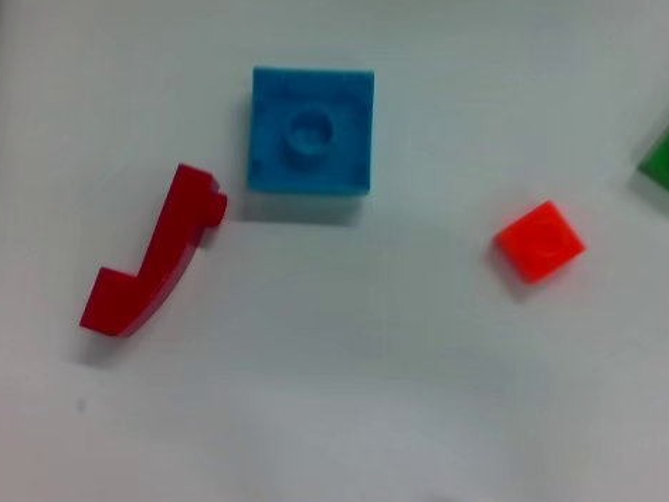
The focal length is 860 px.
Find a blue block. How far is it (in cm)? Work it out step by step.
Location: (312, 116)
Edges: (308, 193), (313, 72)
Span in pixels = sqrt((313 - 308)**2 + (193 - 72)**2) = 121 px
Physical span ~ 3.2 cm
Distance from the camera = focal length * physical span / span in pixels = 860 * 3.2 / 121 = 22.7 cm
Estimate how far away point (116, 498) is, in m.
0.219
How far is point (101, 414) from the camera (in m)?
0.222
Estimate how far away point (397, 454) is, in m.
0.218
